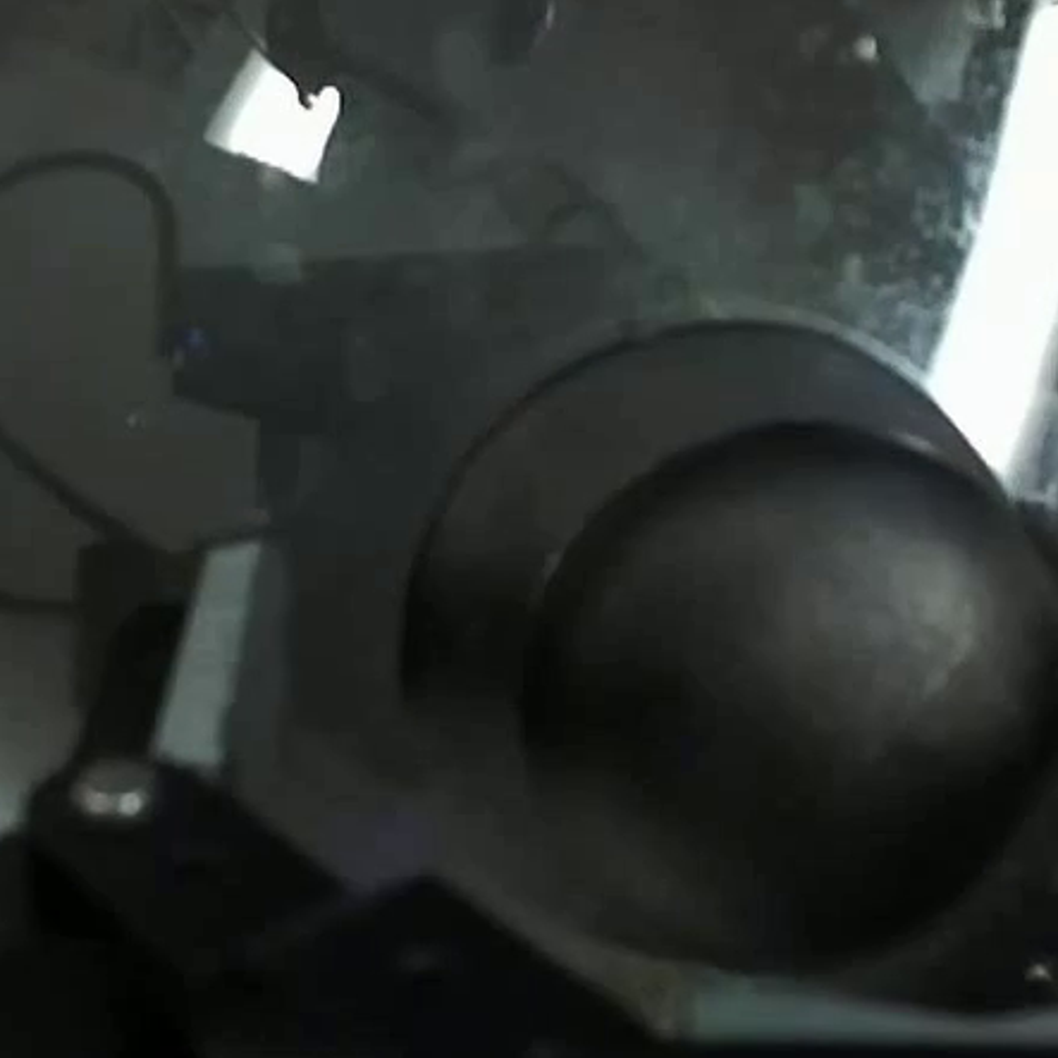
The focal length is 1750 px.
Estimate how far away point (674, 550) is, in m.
0.143
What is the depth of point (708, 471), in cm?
14.5
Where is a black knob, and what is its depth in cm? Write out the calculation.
Pixel: (801, 667)
Edges: (795, 426), (795, 968)
Span in the image = 968 - 426 = 542 px
Actual span ≈ 4.5 cm
Distance from the camera = focal length * actual span / span in the image = 1750 * 4.5 / 542 = 14.5 cm
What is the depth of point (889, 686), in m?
0.139
